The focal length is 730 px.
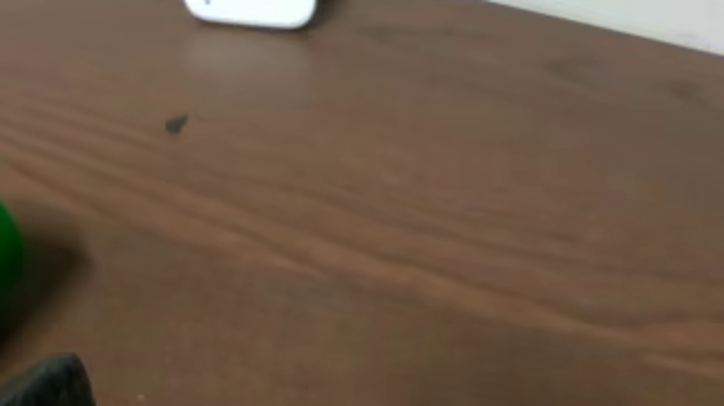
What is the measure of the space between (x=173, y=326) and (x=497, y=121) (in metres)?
0.23

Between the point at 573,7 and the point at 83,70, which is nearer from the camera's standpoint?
the point at 83,70

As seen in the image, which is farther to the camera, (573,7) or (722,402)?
(573,7)

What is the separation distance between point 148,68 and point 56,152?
0.09 metres

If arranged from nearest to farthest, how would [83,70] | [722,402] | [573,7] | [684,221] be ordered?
[722,402] < [684,221] < [83,70] < [573,7]

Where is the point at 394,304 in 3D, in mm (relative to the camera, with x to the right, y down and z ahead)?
(15, 43, 315)

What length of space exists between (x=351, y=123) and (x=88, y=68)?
6.26 inches

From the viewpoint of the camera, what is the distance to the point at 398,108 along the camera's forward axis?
0.44 meters

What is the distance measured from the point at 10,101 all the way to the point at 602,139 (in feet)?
1.10

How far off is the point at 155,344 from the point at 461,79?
27.2 centimetres

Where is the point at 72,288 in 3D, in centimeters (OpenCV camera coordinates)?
(-11.5, 3.4, 30.8)

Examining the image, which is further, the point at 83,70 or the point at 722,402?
the point at 83,70

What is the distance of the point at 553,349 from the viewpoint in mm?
302

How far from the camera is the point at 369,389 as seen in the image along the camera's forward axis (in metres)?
0.28

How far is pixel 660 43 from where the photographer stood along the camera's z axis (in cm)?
55.8

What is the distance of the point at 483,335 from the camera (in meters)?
0.30

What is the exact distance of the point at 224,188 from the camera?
366 mm

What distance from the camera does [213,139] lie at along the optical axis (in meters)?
0.40

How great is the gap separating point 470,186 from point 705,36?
1.019 ft

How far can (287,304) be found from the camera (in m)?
0.31

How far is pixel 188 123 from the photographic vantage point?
0.41 m

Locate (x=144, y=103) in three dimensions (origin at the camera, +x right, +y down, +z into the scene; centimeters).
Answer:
(-12.0, -5.6, 41.7)

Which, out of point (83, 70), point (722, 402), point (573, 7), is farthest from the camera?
point (573, 7)
